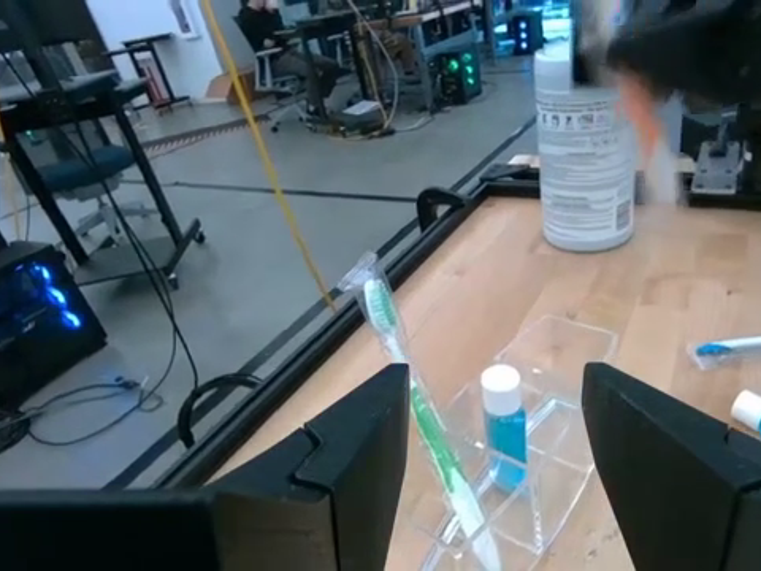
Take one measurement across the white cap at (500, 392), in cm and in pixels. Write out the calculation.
Physical size ≈ 2.8 cm
Edges: (499, 365), (502, 414)
Size in pixels = √((502 − 499)² + (414 − 365)²) = 49 px
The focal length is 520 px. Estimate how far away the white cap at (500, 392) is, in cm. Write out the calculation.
Depth = focal length × physical size ÷ size in pixels = 520 × 2.8 ÷ 49 = 29.7 cm
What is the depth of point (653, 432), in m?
0.08
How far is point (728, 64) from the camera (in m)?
0.23
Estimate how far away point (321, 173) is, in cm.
368.3
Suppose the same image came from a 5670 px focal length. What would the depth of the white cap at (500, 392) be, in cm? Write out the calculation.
Depth = focal length × physical size ÷ size in pixels = 5670 × 2.8 ÷ 49 = 324.0 cm
